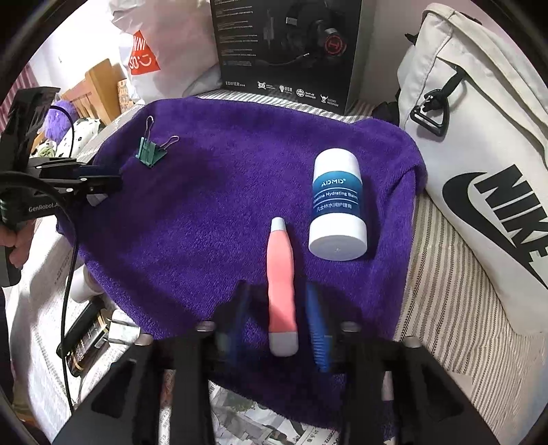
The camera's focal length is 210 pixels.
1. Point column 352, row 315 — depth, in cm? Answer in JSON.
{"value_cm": 11.7}
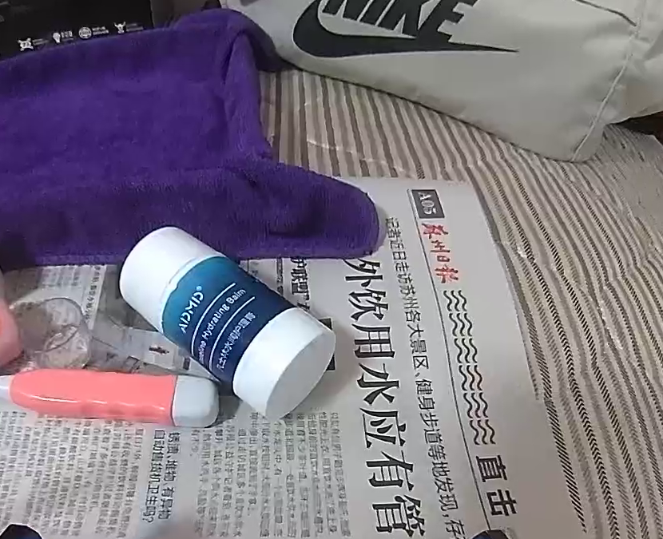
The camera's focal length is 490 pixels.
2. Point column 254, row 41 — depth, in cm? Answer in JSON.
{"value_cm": 31.9}
